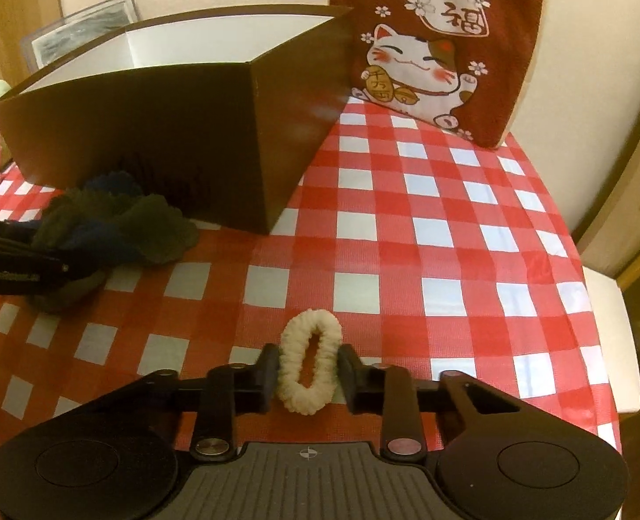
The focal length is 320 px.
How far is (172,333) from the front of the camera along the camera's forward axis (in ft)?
0.58

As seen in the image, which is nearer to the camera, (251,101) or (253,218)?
(251,101)

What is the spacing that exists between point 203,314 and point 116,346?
0.199 feet

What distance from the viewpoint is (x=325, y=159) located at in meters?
0.28

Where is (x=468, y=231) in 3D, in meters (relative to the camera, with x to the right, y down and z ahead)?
(0.114, -0.023, 0.233)

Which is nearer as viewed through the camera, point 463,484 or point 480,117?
point 463,484

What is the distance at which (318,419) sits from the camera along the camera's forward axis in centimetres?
14.3

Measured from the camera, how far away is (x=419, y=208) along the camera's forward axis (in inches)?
9.68

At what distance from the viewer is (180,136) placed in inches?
6.75

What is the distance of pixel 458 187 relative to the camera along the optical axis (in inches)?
10.46

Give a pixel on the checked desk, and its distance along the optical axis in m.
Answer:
(440, 242), 0.224 m

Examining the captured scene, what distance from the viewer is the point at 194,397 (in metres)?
0.08

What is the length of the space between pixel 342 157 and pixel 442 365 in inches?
7.74

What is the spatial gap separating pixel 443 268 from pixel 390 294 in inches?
1.78

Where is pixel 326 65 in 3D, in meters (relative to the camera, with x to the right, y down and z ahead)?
(0.007, -0.161, 0.239)

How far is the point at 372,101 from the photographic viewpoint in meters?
0.36

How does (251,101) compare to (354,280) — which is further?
(354,280)

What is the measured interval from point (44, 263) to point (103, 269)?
6.1cm

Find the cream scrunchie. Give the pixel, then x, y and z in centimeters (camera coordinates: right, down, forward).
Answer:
[309,361], at (-0.5, 4.7, 14.8)
